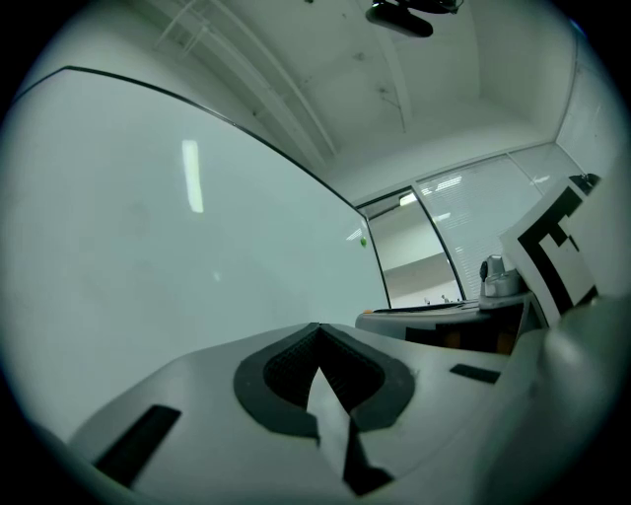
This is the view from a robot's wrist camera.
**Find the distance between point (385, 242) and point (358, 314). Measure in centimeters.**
301 centimeters

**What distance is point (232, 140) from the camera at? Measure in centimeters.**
23 centimeters

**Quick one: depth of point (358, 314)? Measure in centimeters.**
30 centimeters

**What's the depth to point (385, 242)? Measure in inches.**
117 inches

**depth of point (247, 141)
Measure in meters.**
0.27 meters

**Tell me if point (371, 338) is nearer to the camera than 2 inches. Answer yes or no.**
no

